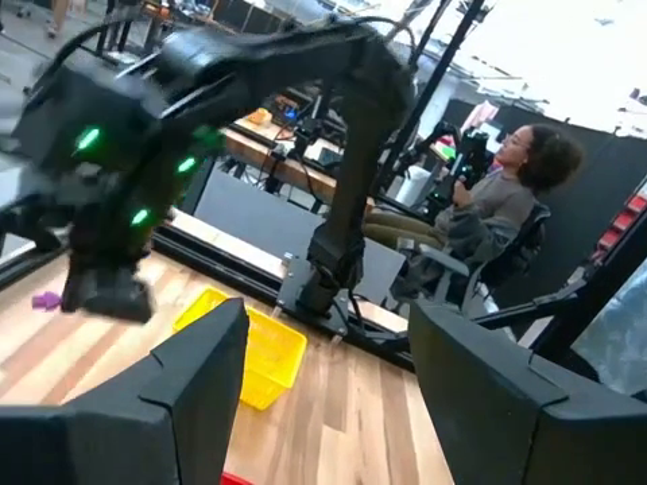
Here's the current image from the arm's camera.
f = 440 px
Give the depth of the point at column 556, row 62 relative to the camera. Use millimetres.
Roughly 4402 millimetres.
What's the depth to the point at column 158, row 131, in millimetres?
It's 301 millimetres away.
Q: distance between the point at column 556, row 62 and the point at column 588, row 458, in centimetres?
About 520.1 centimetres, straight-line.
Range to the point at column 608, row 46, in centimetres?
About 421.0 centimetres from the camera.
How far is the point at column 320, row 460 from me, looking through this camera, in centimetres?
It's 48.5 centimetres away.
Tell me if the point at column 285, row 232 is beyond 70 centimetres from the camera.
Yes.
